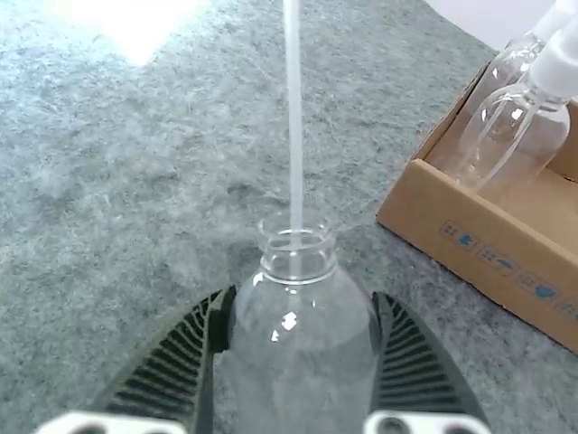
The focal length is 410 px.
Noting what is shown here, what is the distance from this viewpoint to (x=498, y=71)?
0.779 ft

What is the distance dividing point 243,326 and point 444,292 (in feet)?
0.539

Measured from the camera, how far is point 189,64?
0.318 metres

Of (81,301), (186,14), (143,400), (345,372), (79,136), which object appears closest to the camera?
(143,400)

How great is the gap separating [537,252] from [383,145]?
0.473 feet

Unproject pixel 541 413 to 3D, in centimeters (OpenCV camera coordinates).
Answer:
(12.6, 10.1, 21.0)

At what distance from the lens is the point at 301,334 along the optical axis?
0.364ft

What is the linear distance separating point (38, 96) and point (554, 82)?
294mm

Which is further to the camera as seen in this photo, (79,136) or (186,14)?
(186,14)

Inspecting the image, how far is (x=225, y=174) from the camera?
10.23 inches

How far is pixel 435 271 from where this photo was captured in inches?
9.90

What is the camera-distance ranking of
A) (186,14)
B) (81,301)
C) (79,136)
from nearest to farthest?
(81,301)
(79,136)
(186,14)

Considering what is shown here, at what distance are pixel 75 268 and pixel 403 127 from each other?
0.256 metres

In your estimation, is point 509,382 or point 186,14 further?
point 186,14

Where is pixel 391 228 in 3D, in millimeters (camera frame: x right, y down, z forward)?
(59, 7, 256)

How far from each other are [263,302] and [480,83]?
20.9 centimetres

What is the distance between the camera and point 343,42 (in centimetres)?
39.5

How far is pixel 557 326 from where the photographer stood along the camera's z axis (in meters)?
0.225

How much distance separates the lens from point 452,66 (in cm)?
41.7

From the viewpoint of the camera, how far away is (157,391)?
8.5 centimetres

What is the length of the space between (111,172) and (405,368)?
0.211 m

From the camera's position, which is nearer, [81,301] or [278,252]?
[278,252]

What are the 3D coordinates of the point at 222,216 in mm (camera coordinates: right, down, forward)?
(-44, -1, 241)
